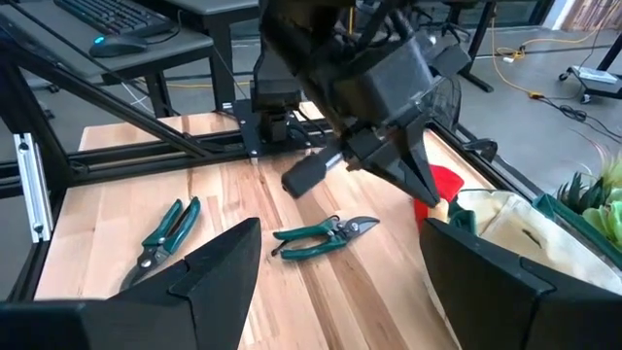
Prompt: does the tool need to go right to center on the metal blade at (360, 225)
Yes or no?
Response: yes

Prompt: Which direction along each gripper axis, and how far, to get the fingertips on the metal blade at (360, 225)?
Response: right 5.6 cm, down 19.3 cm and forward 34.4 cm

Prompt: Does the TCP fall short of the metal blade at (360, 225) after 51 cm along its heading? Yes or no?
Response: no

